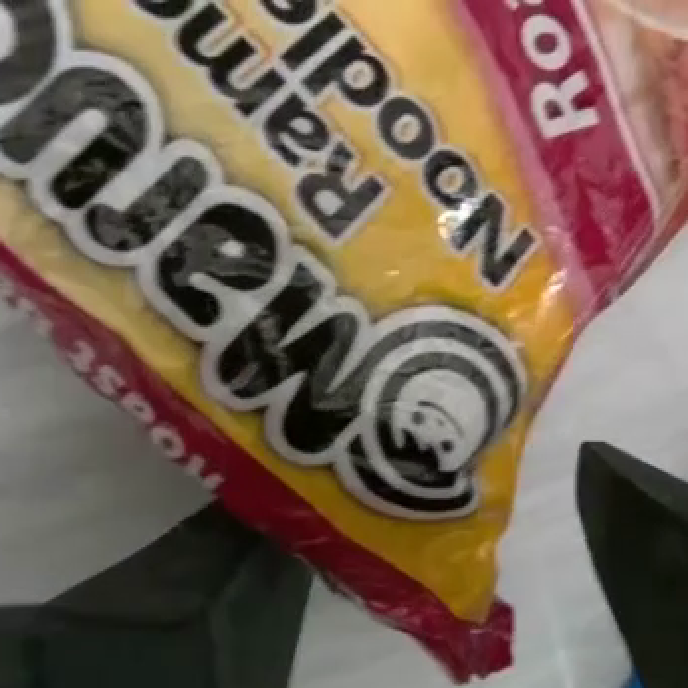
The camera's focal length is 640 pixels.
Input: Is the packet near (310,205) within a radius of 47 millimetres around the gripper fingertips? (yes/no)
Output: No
